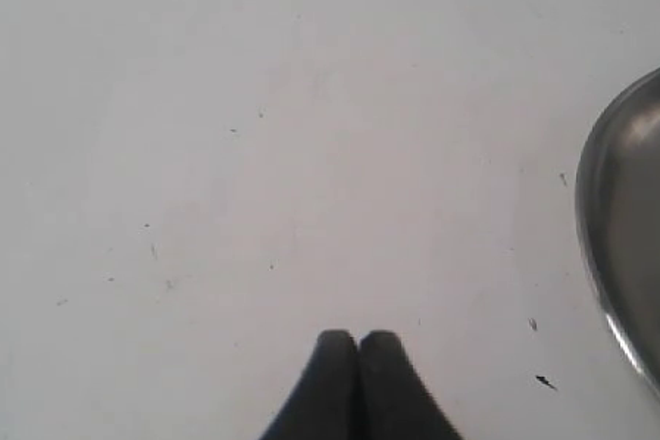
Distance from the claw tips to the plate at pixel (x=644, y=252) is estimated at 19 centimetres.
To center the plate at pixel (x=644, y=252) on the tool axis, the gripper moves 11 centimetres to the right and 5 centimetres down.
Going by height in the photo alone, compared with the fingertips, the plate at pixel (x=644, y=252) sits higher.
